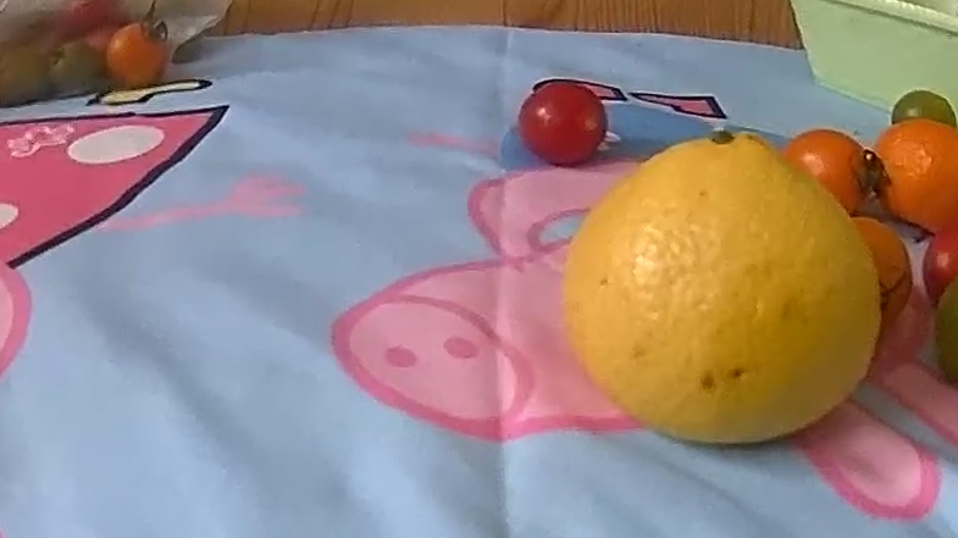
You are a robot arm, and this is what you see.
- Would the red tomato at (561, 120) need a longer hook than the yellow fruit at (718, 279) to pull it in to the camera?
= yes
- Is the arm less likely to bump nearby things while moving the red tomato at (561, 120) than while moving the yellow fruit at (718, 279)?
= yes
- If the two were slid sideways, each keeping its distance from the camera, until they overlapped in the picture, which of the red tomato at (561, 120) or the yellow fruit at (718, 279) would be partly hidden?
= the red tomato
- If you resized a life-size image of the yellow fruit at (718, 279) to match the actual dimensions of the red tomato at (561, 120), would you be shrinking it?
= yes
